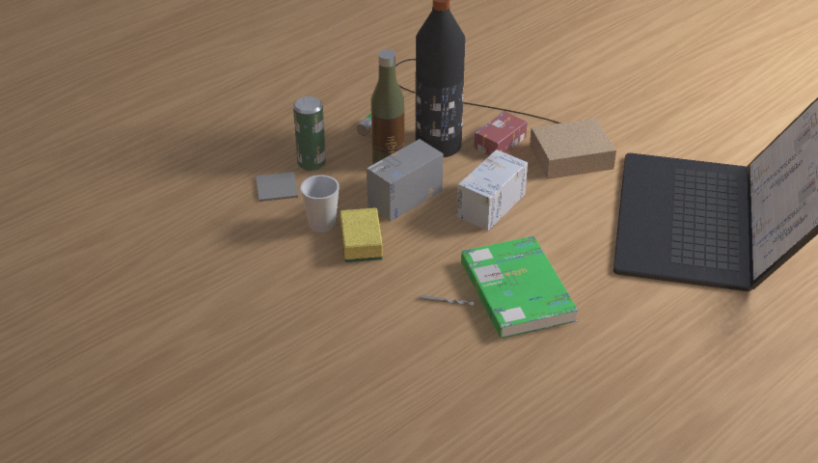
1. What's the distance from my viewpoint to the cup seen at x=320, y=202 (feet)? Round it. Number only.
7
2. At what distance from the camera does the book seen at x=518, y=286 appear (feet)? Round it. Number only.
6
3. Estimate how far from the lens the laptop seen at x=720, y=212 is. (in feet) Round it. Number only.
7
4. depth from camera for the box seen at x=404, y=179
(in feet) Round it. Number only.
7
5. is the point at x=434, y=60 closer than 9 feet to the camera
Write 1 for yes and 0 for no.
1
